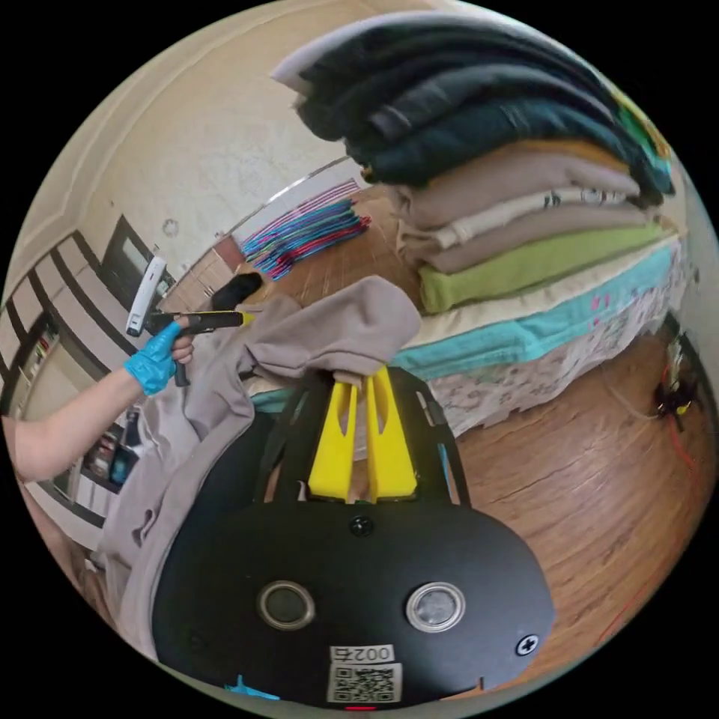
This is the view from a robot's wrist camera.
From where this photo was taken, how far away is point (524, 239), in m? 0.276
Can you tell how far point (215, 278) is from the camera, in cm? 286.5
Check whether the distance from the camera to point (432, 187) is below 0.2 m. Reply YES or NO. NO
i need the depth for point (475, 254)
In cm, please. 31.0
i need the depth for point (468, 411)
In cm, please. 55.7
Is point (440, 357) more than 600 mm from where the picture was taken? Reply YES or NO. NO
